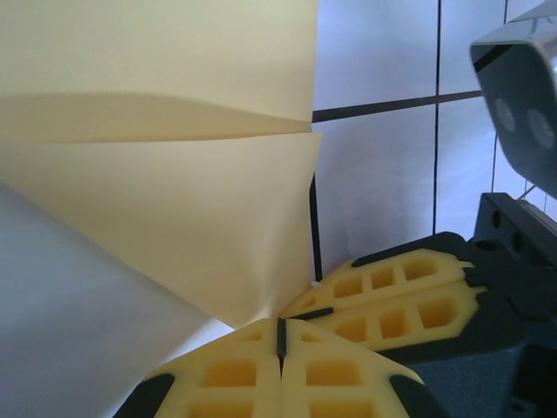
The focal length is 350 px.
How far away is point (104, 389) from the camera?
83 millimetres

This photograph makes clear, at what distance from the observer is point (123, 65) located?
2.96 inches

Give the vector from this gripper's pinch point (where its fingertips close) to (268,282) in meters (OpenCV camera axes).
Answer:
(-0.004, -0.011, 0.017)

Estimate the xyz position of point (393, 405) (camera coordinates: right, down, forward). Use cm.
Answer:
(1.9, 3.1, 5.4)

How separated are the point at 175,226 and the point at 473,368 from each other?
0.252 ft

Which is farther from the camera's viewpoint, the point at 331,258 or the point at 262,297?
the point at 331,258

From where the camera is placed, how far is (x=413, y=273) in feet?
0.38

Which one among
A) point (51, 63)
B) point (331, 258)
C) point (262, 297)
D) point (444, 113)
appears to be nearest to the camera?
point (51, 63)

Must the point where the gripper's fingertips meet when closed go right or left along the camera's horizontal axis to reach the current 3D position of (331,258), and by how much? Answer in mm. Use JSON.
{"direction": "right", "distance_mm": 20}

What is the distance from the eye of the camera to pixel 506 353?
0.07m

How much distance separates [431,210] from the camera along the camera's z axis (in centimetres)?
19.2

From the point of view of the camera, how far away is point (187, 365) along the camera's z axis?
67 mm

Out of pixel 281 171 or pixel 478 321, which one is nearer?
pixel 478 321

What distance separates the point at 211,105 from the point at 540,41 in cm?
7.6

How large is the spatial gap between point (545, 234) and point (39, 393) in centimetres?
14.1

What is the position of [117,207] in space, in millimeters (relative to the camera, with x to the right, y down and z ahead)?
(-33, -1, 72)

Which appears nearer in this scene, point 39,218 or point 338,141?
point 39,218

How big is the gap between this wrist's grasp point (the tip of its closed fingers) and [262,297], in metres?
0.02

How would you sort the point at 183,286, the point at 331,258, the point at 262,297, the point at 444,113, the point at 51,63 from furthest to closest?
the point at 444,113 → the point at 331,258 → the point at 262,297 → the point at 183,286 → the point at 51,63

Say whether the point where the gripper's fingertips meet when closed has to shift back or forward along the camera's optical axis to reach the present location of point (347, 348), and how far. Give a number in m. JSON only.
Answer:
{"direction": "back", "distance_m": 0.021}

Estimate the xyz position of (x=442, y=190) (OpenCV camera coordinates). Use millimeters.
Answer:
(96, -12, 198)

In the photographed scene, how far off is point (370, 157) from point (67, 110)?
0.11 metres

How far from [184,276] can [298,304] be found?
0.153 ft

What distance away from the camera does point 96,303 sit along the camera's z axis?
0.08 metres

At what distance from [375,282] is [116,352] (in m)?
0.08

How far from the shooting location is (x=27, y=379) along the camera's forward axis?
0.235ft

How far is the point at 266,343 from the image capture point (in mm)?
76
